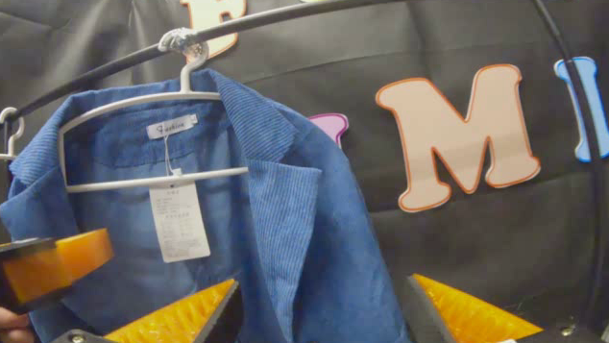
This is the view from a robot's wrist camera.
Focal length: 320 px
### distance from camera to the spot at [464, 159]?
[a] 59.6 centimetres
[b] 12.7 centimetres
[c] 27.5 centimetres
[a]

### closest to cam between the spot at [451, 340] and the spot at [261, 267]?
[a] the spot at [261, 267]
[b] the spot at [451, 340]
[b]

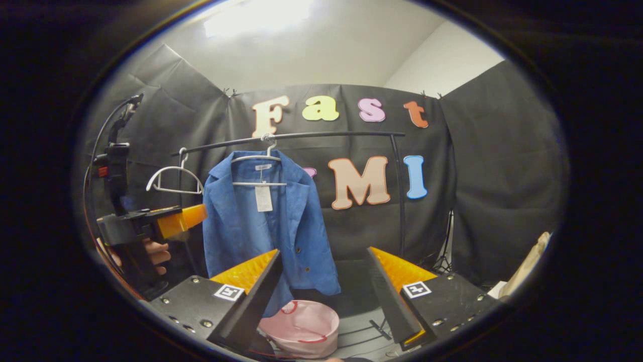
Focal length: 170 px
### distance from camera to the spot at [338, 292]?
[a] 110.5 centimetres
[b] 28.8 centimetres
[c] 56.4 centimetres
[c]

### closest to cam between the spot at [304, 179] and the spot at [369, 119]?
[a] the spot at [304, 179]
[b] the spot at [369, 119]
[a]

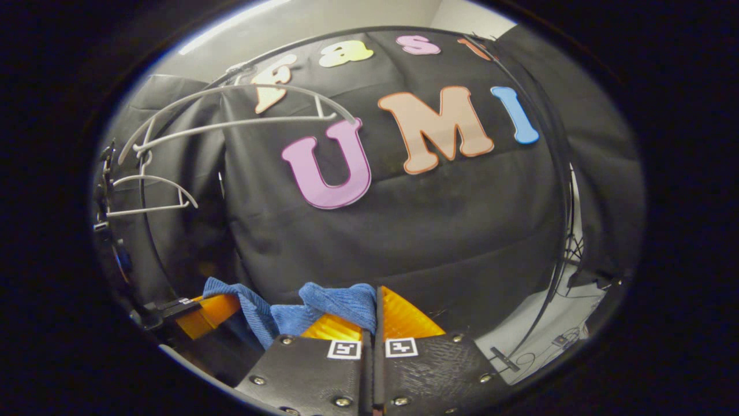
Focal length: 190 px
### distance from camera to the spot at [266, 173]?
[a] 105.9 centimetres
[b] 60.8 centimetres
[b]

